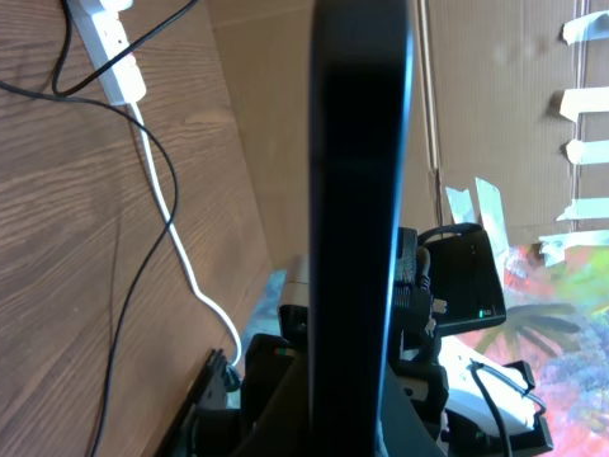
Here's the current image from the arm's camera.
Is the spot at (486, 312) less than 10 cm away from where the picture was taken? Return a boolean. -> False
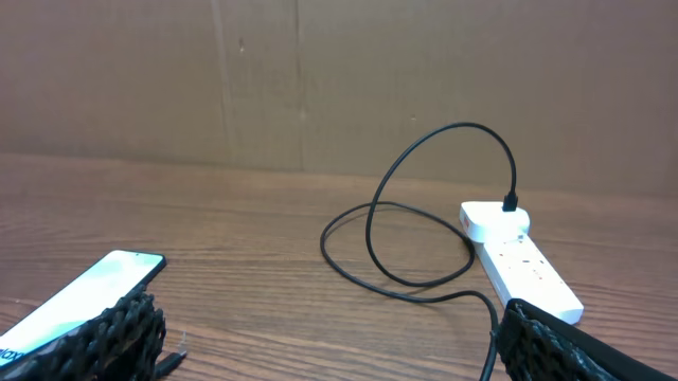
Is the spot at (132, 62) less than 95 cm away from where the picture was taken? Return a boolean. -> True
